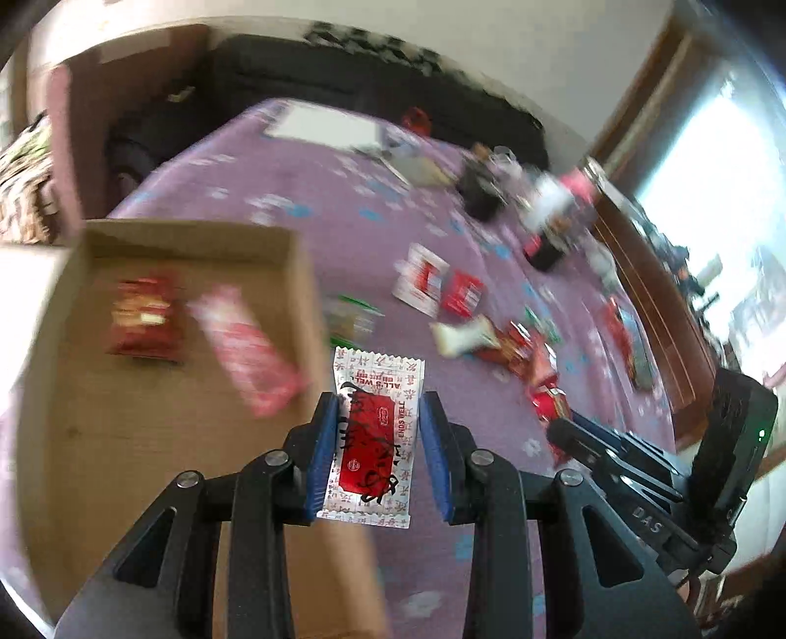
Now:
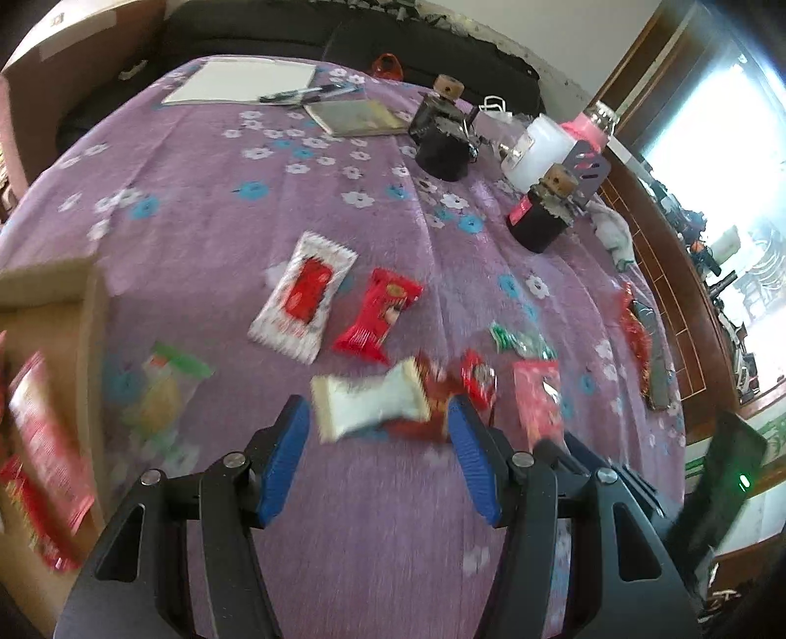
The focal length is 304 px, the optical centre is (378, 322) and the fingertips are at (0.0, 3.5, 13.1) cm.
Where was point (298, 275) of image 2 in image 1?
[419, 267]
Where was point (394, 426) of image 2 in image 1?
[479, 354]
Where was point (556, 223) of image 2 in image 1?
[559, 255]
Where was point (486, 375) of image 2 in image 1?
[525, 332]
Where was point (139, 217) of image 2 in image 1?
[296, 216]
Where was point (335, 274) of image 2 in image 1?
[437, 270]
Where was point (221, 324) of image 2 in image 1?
[376, 289]
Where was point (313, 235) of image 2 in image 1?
[418, 246]
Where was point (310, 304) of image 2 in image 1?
[428, 283]
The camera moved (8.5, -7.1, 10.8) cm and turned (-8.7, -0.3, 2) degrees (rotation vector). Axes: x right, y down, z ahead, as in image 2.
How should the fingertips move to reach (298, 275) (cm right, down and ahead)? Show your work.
Same point in image 1: (419, 267)
Lens distortion: small
Corrected for the turn = (419, 267) rotated by (8.7, 0.3, -2) degrees = (419, 216)
Disparity in x = 419 - 298 = 121 px
Pixels from centre = 419 - 378 = 41 px
Depth = (focal length × move right - pixels from centre × move ahead) / disparity = (304 × 8.5 - 41 × 10.8) / 121 = (2584 - 442.8) / 121 = 2141.2 / 121 = 17.7 cm
Right of the camera ≈ -4.8 cm
Down from the camera ≈ -2.8 cm
From the fingertips = (right, down, depth) - fingertips = (-4.8, -2.8, 17.7) - (0.0, 3.5, 13.1) = (-4.8, -6.3, 4.6) cm
Between the fingers? no
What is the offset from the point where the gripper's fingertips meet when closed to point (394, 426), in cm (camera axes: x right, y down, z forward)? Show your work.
Same point in image 1: (479, 354)
Lens distortion: small
Corrected for the turn = (479, 354) rotated by (8.7, 0.3, -2) degrees = (481, 304)
Disparity in y = 304 - 426 = -122 px
Pixels from centre = 304 - 322 = -18 px
Depth = (focal length × move down - pixels from centre × move ahead) / disparity = (304 × (-7.1) - (-18) × 10.8) / (-122) = (-2158.4 - (-194.4)) / (-122) = -1964 / (-122) = 16.1 cm
Right of the camera ≈ 0.9 cm
Down from the camera ≈ 5.7 cm
From the fingertips = (right, down, depth) - fingertips = (0.9, 5.7, 16.1) - (0.0, 3.5, 13.1) = (0.9, 2.2, 3.0) cm
Between the fingers? no
